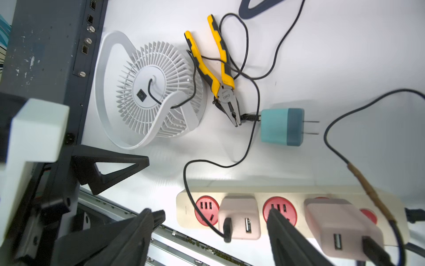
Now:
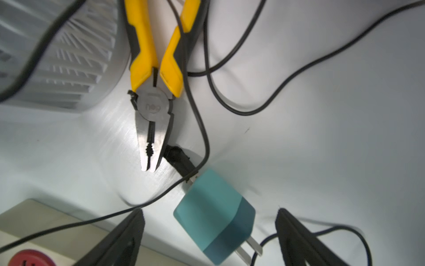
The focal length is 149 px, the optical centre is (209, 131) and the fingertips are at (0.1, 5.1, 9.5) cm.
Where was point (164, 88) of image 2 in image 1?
[227, 86]
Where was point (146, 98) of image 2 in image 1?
[222, 94]
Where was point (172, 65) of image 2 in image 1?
[227, 76]
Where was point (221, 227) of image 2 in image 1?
[285, 127]
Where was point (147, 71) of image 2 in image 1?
[218, 85]
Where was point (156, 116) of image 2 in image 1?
[229, 99]
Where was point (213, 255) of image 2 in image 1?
[292, 141]
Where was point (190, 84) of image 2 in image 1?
[236, 82]
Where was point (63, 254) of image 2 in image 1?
[218, 192]
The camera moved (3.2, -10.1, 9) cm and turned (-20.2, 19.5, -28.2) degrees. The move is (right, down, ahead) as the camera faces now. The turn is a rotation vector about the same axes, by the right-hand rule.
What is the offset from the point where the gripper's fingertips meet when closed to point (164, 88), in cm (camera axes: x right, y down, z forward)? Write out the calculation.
Match in image 1: (227, 86)
Lens distortion: small
Corrected for the turn = (227, 86) rotated by (20.2, -19.5, 28.2) degrees = (213, 26)
Shift in y = 26 - 88 = -62 px
Pixels from centre = 26 - 131 = -105 px
Depth = (focal length * move down - pixels from centre * move ahead) / shift = (149 * (-10.1) - (-105) * 9) / (-62) = (-1504.9 - (-945)) / (-62) = -559.9 / (-62) = 9.0 cm
Right of the camera ~ -2.7 cm
Down from the camera ~ -2.4 cm
From the fingertips = (right, down, depth) - fingertips = (-2.7, -2.4, 9.0) - (0.1, 5.1, 9.5) = (-2.8, -7.5, -0.5) cm
Is that point where the fingertips would close? no
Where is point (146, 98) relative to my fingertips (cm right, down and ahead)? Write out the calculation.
Match in image 1: (222, 94)
Lens distortion: small
Corrected for the turn = (222, 94) rotated by (20.2, -19.5, 28.2) degrees = (204, 31)
Shift in y = 31 - 98 = -67 px
Pixels from centre = 31 - 131 = -100 px
Depth = (focal length * move down - pixels from centre * move ahead) / shift = (149 * (-10.1) - (-100) * 9) / (-67) = (-1504.9 - (-900)) / (-67) = -604.9 / (-67) = 9.0 cm
Right of the camera ~ -3.7 cm
Down from the camera ~ -1.8 cm
From the fingertips = (right, down, depth) - fingertips = (-3.7, -1.8, 9.0) - (0.1, 5.1, 9.5) = (-3.8, -6.9, -0.5) cm
Is that point where the fingertips would close? no
